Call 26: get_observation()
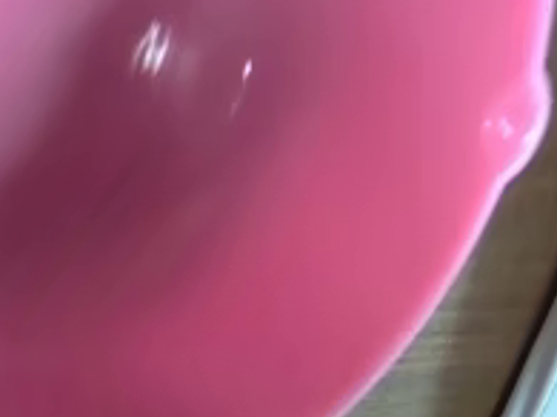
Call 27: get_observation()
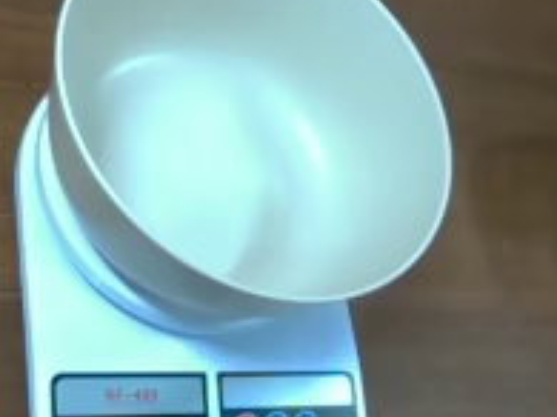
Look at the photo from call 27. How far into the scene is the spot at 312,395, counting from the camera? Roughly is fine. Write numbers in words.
Four hundred nine millimetres
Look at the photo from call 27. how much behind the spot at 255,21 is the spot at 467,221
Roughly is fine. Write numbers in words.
One hundred six millimetres
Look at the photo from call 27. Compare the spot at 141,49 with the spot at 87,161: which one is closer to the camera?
The spot at 87,161
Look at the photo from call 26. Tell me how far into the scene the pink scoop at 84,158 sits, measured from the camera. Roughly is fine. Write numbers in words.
Ninety-four millimetres
